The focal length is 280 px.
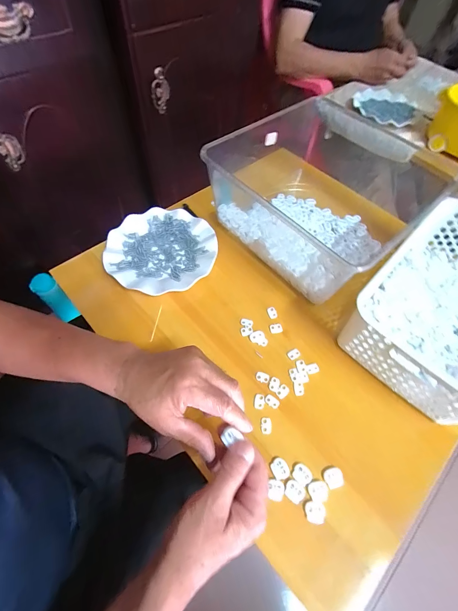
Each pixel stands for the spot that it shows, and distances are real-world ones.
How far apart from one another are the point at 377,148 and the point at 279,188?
392 mm

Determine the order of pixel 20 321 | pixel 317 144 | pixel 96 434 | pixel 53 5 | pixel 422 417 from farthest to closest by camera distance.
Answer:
pixel 317 144 > pixel 53 5 > pixel 96 434 > pixel 422 417 > pixel 20 321

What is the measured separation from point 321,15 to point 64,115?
0.869 meters

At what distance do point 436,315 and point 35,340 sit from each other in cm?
53.8

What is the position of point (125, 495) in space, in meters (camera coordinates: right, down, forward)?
(-0.151, 0.279, 0.410)

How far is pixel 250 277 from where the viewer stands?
0.487 m

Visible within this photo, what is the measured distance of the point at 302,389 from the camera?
392 mm

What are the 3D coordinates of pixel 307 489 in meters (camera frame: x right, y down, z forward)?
(0.092, 0.217, 0.330)

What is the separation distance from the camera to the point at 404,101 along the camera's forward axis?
0.811 meters

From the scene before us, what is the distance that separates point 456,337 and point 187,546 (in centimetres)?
43.5

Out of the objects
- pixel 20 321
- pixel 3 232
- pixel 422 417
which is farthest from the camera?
pixel 3 232

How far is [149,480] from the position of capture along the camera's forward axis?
0.426m

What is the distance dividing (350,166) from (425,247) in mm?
499

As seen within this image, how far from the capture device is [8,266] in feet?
2.314

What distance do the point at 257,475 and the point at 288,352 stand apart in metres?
0.186

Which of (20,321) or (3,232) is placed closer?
(20,321)

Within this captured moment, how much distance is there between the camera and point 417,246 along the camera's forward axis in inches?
20.11

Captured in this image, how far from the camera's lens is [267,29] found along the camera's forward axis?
0.900m

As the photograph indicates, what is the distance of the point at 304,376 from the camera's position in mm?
401

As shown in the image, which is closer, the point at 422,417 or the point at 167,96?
the point at 422,417

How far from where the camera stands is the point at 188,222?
1.700ft

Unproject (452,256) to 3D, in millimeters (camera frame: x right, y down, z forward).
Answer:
(394, -86, 492)

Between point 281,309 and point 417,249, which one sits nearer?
point 281,309
